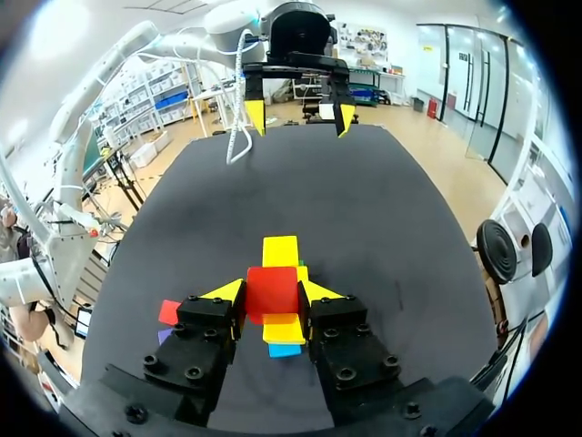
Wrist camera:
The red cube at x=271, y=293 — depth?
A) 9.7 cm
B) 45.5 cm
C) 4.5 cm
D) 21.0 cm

A

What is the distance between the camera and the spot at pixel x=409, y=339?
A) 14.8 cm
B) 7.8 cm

A

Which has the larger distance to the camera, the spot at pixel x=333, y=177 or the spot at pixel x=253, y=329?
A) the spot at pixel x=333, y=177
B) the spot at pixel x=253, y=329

A

